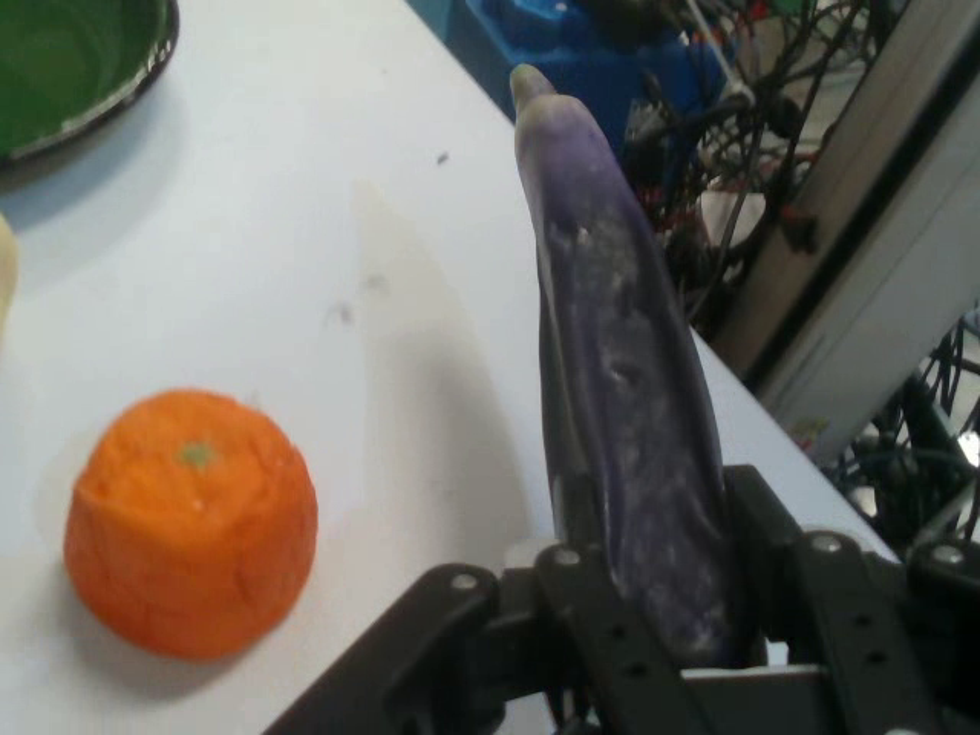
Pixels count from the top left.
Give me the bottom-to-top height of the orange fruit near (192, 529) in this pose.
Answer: 50 millimetres.
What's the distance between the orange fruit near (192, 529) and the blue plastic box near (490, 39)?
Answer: 849 millimetres.
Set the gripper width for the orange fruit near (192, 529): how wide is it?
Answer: 63 millimetres.
